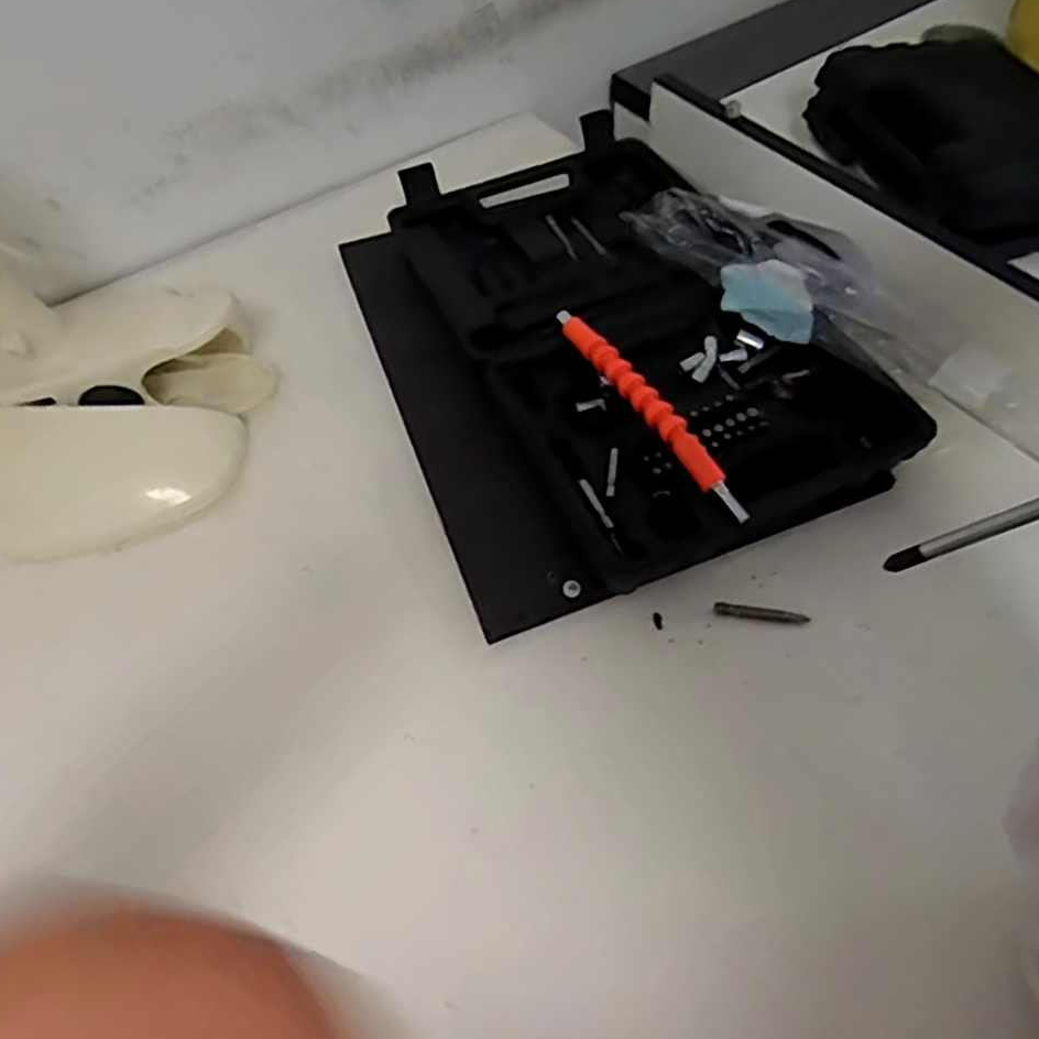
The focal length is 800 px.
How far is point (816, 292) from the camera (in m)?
0.47
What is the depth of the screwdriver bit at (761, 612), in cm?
41.7
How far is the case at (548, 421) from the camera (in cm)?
51.1
